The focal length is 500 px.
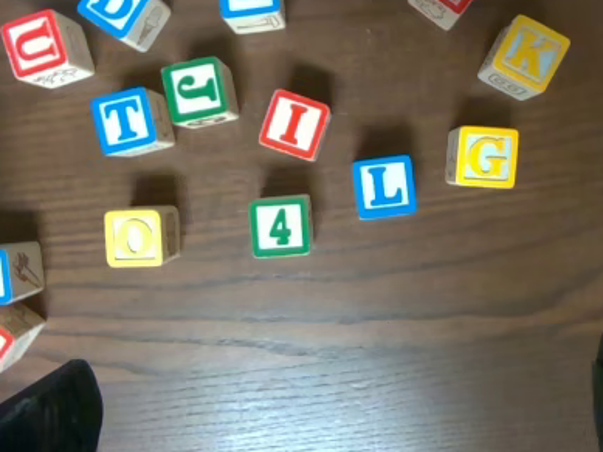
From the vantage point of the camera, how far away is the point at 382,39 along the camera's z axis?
279mm

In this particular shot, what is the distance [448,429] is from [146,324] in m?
0.19

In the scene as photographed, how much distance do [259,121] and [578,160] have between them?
18.4 centimetres

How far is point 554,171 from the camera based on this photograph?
0.912 feet

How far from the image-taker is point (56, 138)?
0.30 m

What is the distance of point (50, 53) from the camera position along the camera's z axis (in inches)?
10.47

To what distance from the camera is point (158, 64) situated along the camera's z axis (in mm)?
292

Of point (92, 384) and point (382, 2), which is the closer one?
point (92, 384)

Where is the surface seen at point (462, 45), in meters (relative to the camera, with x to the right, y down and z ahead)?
(0.091, -0.102, 0.275)

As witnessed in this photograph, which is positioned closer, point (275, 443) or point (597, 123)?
point (597, 123)

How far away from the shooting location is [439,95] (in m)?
0.28

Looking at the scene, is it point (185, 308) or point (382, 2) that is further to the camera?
point (185, 308)

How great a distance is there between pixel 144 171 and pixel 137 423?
15.3cm

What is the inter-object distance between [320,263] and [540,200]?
13.2cm

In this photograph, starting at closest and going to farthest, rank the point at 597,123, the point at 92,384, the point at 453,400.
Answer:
the point at 92,384 < the point at 597,123 < the point at 453,400

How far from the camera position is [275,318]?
0.30 m

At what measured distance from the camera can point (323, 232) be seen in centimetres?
29.4

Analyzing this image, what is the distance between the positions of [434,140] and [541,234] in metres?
0.08

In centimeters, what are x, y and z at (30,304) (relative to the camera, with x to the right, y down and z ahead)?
(-16.3, 4.7, 31.4)

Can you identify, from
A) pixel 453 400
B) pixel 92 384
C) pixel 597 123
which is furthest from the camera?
pixel 453 400

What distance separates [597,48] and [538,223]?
0.10m

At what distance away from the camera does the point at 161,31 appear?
29.0cm

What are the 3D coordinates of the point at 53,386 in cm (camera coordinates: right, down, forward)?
(-4.1, 2.7, 8.7)
